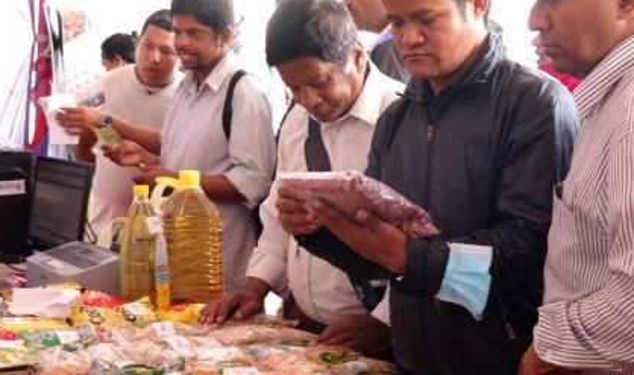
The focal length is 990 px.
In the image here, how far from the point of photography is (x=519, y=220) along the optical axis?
6.69 ft

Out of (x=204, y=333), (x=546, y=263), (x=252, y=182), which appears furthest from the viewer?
(x=252, y=182)

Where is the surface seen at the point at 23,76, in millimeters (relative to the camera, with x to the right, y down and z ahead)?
(-1612, -608, 5398)

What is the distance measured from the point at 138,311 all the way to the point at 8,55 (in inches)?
119

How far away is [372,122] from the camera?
8.86 ft

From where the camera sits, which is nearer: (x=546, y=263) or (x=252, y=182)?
(x=546, y=263)

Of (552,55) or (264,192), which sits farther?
(264,192)

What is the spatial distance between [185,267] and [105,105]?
6.51 feet

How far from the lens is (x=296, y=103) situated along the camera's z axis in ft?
10.1

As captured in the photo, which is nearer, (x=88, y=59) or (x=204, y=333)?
(x=204, y=333)

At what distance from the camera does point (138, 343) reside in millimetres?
2407

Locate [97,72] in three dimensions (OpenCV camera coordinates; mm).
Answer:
(-1365, -717, 6135)

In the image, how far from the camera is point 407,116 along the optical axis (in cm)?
238

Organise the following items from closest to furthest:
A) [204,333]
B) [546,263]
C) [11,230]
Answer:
[546,263]
[204,333]
[11,230]

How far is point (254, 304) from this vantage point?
9.22 ft

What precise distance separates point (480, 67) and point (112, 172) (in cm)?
268

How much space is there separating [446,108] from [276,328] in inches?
30.4

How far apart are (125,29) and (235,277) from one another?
362 cm

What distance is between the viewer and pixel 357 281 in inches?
91.4

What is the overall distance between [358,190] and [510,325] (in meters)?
0.47

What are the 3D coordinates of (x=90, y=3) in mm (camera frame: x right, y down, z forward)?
(-1521, -1229, 6614)

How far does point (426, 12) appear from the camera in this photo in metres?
2.13

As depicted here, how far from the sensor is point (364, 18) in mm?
4106
